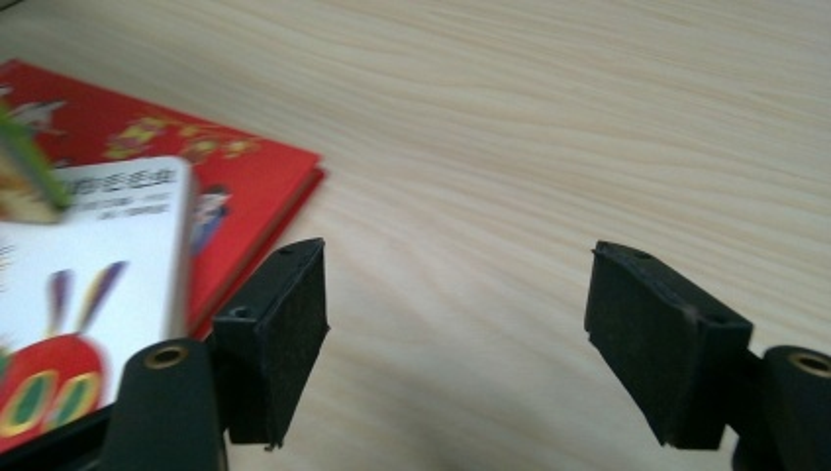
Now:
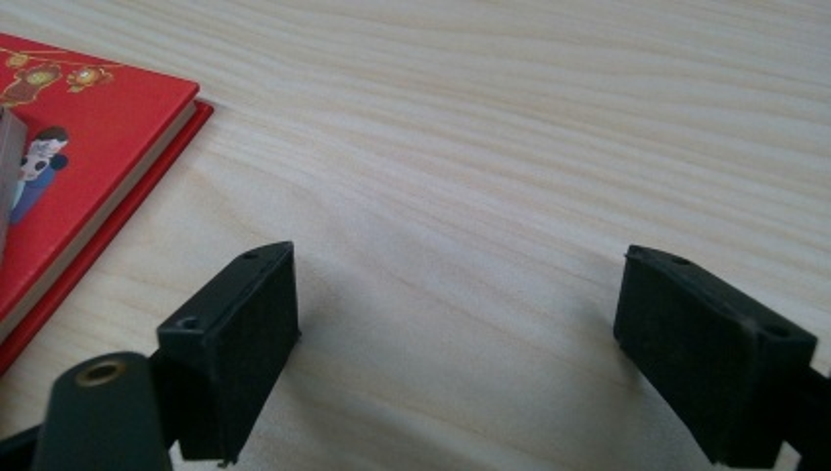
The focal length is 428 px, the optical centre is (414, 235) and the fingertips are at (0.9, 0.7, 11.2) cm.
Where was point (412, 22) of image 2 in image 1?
[481, 111]
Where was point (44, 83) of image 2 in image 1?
[208, 150]
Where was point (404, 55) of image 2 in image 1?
[475, 139]
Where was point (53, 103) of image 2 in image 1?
[216, 165]
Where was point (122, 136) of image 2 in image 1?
[267, 193]
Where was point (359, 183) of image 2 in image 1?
[442, 240]
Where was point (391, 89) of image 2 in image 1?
[465, 165]
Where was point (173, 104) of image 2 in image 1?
[301, 170]
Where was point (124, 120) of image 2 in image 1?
[268, 181]
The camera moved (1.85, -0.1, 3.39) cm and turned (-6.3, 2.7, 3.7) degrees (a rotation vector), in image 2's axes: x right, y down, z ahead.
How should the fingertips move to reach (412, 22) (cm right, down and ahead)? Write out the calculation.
Match in image 1: (481, 111)
Lens distortion: small
Without the rotation = (481, 111) rotated by (6.3, -2.7, -3.7) degrees = (453, 55)
Shift in x = 453 - 412 = 41 px
Pixels from centre = 453 - 414 = 39 px
Depth = (focal length * move right - pixels from centre * move ahead) / shift = (428 * 1.85 - 39 * 3.39) / 41 = (791.8 - 132.21) / 41 = 659.59 / 41 = 16.1 cm
Right of the camera = (x - centre x) * depth / focal length = (412 - 414) * 16.1 / 428 = -0.1 cm
Down from the camera = (y - centre y) * depth / focal length = (22 - 235) * 16.1 / 428 = -8.0 cm
From the fingertips = (right, down, depth) - fingertips = (-0.1, -8.0, 16.1) - (0.9, 0.7, 11.2) = (-1.0, -8.7, 4.9) cm
Between the fingers? no
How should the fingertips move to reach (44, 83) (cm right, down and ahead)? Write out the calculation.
Match in image 1: (208, 150)
Lens distortion: small
Without the rotation = (208, 150) rotated by (6.3, -2.7, -3.7) degrees = (170, 112)
Shift in x = 170 - 44 = 126 px
Pixels from centre = 170 - 414 = -244 px
Depth = (focal length * move right - pixels from centre * move ahead) / shift = (428 * 1.85 - (-244) * 3.39) / 126 = (791.8 - (-827.16)) / 126 = 1618.96 / 126 = 12.8 cm
Right of the camera = (x - centre x) * depth / focal length = (44 - 414) * 12.8 / 428 = -11.1 cm
Down from the camera = (y - centre y) * depth / focal length = (83 - 235) * 12.8 / 428 = -4.5 cm
From the fingertips = (right, down, depth) - fingertips = (-11.1, -4.5, 12.8) - (0.9, 0.7, 11.2) = (-12.0, -5.2, 1.6) cm
Between the fingers? no
